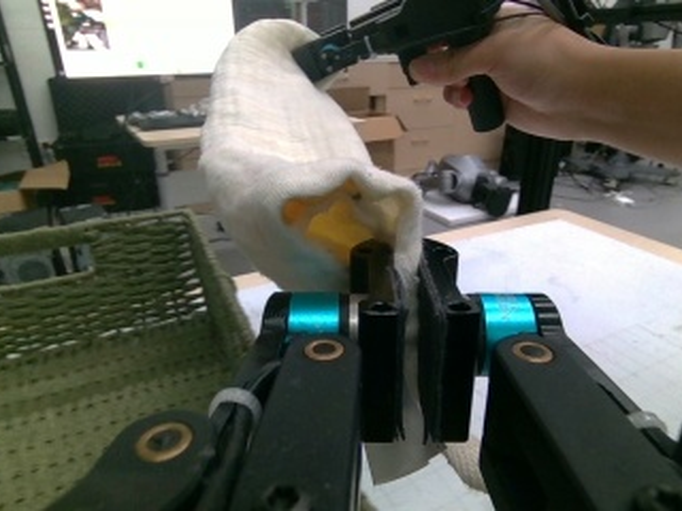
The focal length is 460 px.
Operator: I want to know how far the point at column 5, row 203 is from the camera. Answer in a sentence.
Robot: The camera is 2.182 m from the point at column 5, row 203.
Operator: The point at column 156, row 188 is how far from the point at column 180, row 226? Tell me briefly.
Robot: Somewhere around 2.457 m.
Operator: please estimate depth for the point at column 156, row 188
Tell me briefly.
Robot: Looks like 2.688 m.
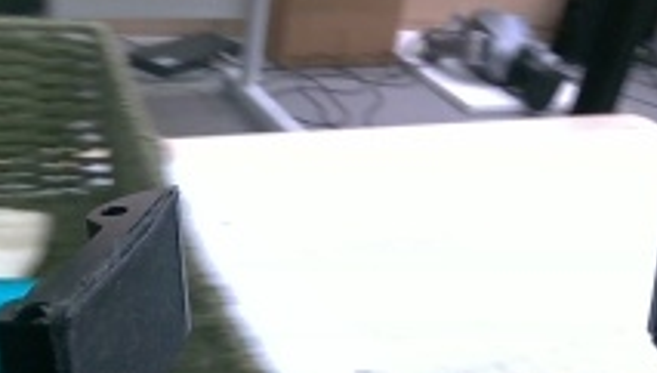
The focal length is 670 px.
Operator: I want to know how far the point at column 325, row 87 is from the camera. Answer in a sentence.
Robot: The camera is 2.518 m from the point at column 325, row 87.
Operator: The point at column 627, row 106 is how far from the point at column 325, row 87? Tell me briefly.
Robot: Somewhere around 1.377 m.
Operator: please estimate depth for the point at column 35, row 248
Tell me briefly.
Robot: Looks like 0.357 m.
